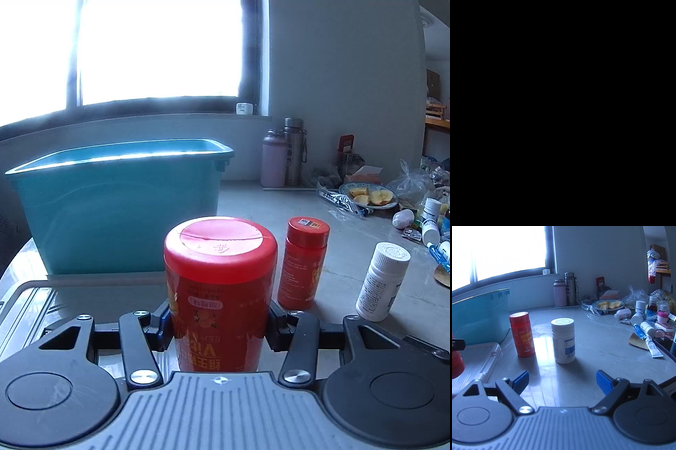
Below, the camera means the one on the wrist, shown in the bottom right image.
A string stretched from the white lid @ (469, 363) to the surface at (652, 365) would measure 46.0 cm.
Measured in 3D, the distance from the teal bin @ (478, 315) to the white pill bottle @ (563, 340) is 28.7 cm.
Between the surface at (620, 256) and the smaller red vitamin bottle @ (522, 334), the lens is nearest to the smaller red vitamin bottle @ (522, 334).
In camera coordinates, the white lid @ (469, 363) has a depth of 27.1 cm.
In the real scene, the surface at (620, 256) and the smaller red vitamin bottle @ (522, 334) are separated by 102.4 cm, point to point.
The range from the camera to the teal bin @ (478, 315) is 33.4 cm.
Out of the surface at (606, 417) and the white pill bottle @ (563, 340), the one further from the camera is the white pill bottle @ (563, 340).
